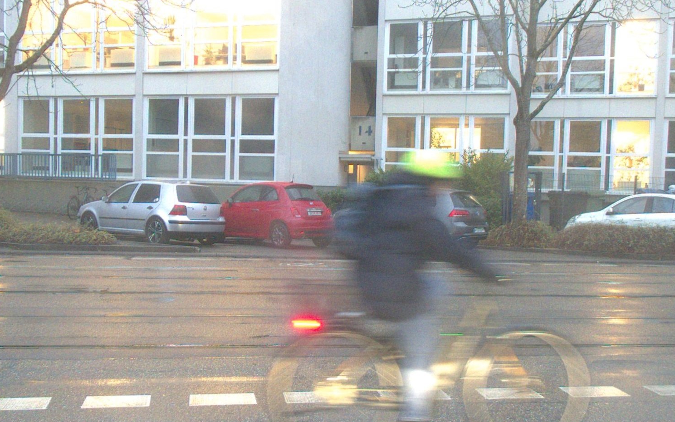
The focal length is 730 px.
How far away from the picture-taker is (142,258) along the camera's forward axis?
46.5ft

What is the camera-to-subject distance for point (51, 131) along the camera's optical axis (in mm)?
27389

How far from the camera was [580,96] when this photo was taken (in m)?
30.3

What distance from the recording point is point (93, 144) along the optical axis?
26874mm

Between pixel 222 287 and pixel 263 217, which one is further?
pixel 263 217

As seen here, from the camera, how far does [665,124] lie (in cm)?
2940

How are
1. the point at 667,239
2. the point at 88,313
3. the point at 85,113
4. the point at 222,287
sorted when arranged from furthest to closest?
the point at 85,113, the point at 667,239, the point at 222,287, the point at 88,313

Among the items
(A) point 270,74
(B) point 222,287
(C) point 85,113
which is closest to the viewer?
(B) point 222,287

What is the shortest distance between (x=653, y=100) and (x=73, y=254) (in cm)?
2381

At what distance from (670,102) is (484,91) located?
23.7 feet

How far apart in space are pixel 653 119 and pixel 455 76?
7.94m

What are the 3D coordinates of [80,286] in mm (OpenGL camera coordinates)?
(-3447, -956, -9706)

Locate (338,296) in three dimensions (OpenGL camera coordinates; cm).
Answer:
(0, -43, -391)

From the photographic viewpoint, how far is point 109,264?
42.0ft

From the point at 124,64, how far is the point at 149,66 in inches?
50.9

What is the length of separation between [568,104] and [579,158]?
2.14 m

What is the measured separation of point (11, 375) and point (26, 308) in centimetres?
276

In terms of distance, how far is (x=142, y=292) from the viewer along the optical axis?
31.1ft

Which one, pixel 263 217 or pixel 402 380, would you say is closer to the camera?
pixel 402 380

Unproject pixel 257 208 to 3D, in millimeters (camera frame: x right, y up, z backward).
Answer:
(-1924, 52, -17499)

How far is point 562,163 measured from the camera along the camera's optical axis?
30.6m

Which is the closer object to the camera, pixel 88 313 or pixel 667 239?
pixel 88 313

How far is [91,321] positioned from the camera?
757cm
